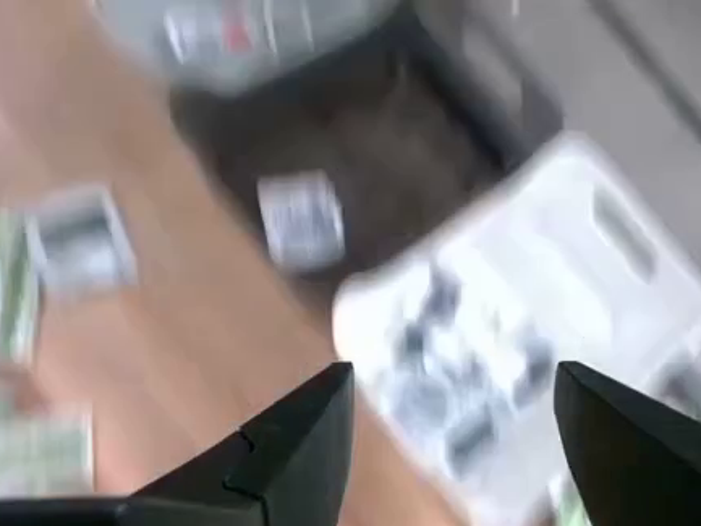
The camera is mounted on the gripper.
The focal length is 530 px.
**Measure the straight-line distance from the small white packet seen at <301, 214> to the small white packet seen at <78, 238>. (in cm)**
12.9 centimeters

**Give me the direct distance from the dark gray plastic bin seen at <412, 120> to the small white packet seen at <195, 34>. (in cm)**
15.9 centimeters

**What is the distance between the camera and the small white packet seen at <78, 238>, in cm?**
30.0 centimeters

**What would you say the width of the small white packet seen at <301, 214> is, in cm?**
4.8 centimeters

